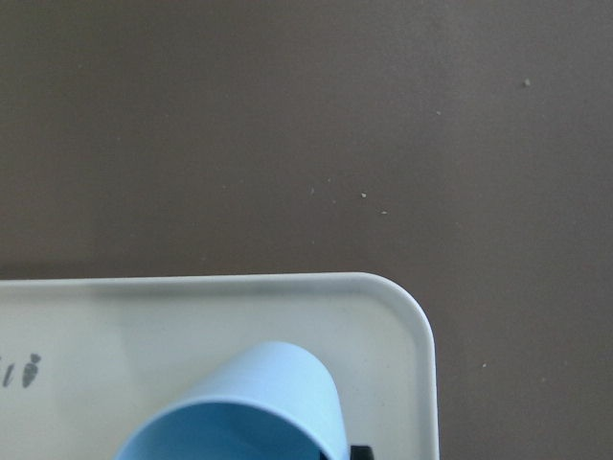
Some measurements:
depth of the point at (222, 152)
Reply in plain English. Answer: Depth: 22.2 centimeters.
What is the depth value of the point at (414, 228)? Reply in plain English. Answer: It's roughly 21.4 centimeters from the lens.
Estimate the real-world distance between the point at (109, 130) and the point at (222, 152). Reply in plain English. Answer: That's roughly 6.0 centimeters.
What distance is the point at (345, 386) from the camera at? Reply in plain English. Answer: 21.0 centimeters or so.
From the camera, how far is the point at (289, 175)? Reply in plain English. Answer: 21.9 centimeters.
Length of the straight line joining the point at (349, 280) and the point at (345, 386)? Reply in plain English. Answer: Around 5.1 centimeters, point to point.
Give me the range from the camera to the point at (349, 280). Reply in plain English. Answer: It's roughly 20.8 centimeters from the lens.
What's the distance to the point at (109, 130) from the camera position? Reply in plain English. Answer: The depth is 22.7 centimeters.
